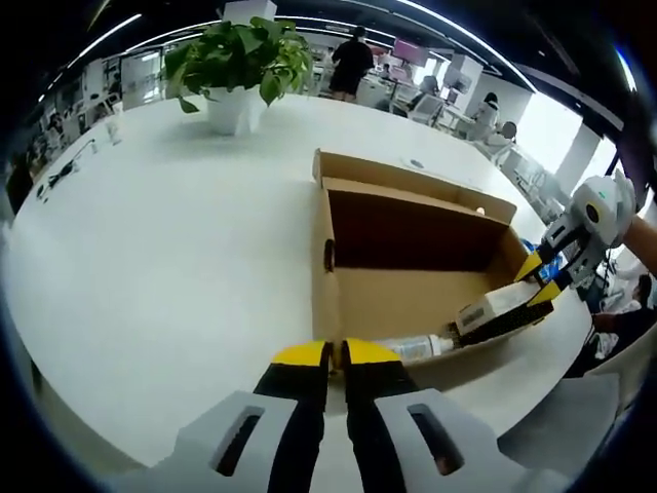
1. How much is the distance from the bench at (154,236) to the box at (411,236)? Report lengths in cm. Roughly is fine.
About 33 cm
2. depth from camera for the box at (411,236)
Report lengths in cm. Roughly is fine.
About 24 cm
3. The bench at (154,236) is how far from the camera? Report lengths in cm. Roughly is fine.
About 22 cm
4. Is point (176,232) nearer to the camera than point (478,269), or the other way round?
Point (176,232)
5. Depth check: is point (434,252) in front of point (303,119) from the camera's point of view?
Yes
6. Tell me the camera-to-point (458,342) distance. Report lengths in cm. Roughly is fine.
About 21 cm
